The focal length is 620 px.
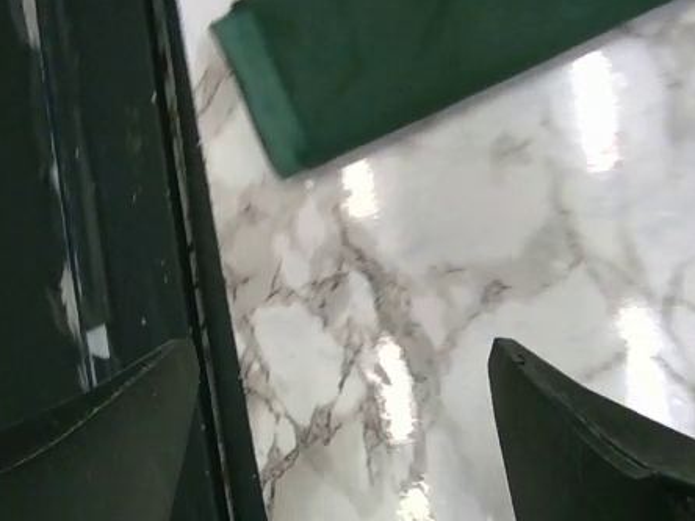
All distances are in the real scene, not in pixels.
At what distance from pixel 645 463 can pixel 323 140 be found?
20.5cm

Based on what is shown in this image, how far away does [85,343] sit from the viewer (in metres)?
0.316

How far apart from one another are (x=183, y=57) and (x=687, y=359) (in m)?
0.263

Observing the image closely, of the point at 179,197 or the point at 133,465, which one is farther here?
the point at 179,197

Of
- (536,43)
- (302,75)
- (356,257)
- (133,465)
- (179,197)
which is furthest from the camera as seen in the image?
(179,197)

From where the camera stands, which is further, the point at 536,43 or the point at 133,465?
the point at 536,43

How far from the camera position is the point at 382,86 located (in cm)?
25.0

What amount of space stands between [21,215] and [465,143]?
0.756 feet

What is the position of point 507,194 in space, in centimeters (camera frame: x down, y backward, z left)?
(-2.8, -25.8, -6.8)

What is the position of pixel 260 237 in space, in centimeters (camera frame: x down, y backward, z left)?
(-1.1, -29.0, 4.0)

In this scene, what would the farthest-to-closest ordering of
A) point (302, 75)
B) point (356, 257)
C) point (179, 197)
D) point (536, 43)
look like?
point (179, 197) > point (356, 257) > point (302, 75) > point (536, 43)

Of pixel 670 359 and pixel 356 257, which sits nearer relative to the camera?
pixel 670 359

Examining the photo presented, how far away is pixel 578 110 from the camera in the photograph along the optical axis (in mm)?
249

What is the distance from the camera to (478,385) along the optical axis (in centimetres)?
26.2

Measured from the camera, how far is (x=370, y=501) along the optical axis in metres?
0.276

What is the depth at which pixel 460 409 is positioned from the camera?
0.866 feet

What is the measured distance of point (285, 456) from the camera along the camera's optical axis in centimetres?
28.7

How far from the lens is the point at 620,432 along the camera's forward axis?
3.40 inches

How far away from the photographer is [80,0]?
1.034 ft

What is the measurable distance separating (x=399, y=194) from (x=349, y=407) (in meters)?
0.098

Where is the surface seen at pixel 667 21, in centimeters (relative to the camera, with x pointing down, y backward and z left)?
(-9.5, -23.9, -12.7)

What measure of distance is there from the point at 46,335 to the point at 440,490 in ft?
0.699

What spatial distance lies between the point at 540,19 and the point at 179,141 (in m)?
0.174
